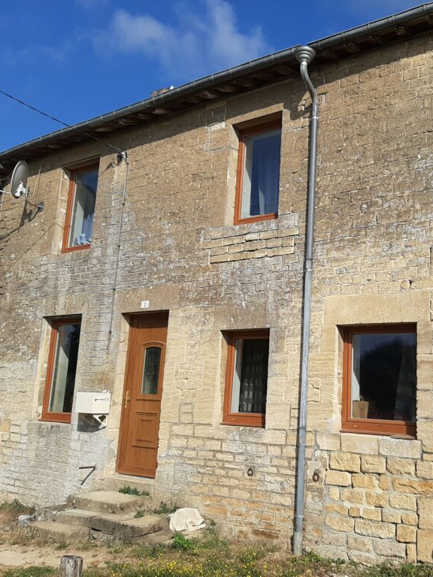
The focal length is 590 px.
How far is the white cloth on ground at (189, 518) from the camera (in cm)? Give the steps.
Edges: (169, 524), (205, 524)
Physical span ≈ 38.5 cm
Span in the image = 205 − 169 = 36 px
Distance = focal length × physical span / span in the image = 590 × 38.5 / 36 = 631.0 cm
